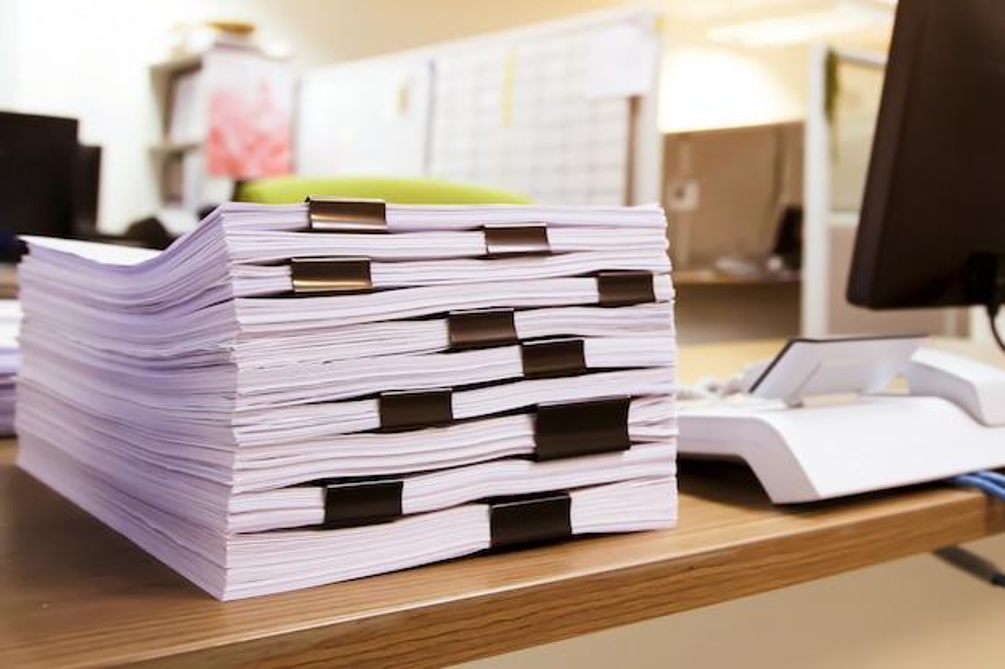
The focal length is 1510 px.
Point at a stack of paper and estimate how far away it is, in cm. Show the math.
Location: (353, 384)
Endpoints: (21, 398), (671, 369)
Span in the image = √((671 - 21)² + (398 - 369)²) = 651 px
Actual span ≈ 30.0 cm
Distance from the camera = focal length × actual span / span in the image = 1510 × 30.0 / 651 = 69.6 cm
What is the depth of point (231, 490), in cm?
67.4
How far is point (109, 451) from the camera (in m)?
0.719
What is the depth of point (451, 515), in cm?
69.8
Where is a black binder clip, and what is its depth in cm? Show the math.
Location: (581, 429)
Endpoints: (535, 437), (626, 419)
Span in the image = √((626 - 535)² + (437 - 419)²) = 93 px
Actual span ≈ 4.4 cm
Distance from the camera = focal length × actual span / span in the image = 1510 × 4.4 / 93 = 71.4 cm
